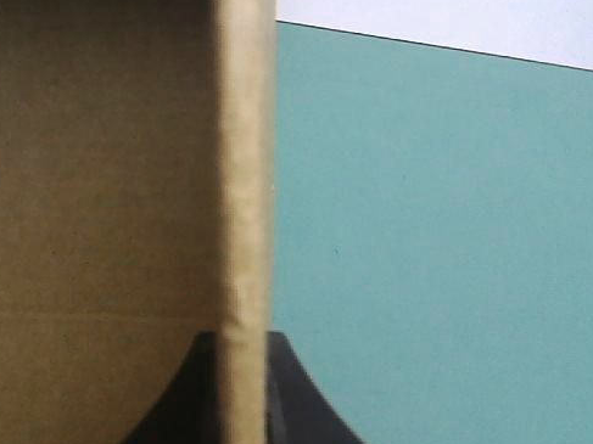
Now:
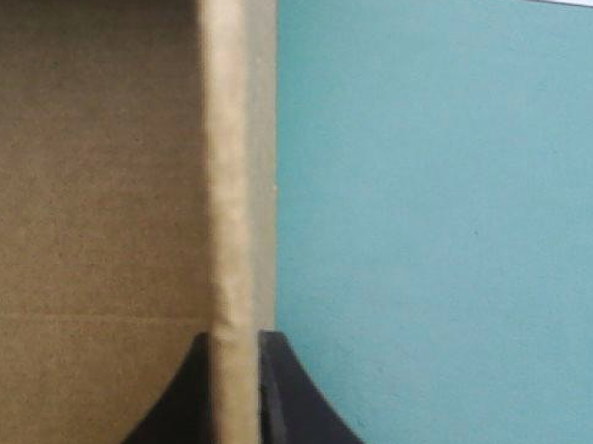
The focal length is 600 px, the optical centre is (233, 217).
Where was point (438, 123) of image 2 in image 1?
[301, 153]
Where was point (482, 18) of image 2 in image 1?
[338, 59]
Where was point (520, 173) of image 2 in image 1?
[372, 199]
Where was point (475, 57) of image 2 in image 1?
[333, 94]
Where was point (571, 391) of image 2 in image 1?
[418, 396]
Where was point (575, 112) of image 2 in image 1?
[418, 145]
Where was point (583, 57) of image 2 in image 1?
[424, 96]
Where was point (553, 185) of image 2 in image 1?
[400, 210]
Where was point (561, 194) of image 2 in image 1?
[407, 217]
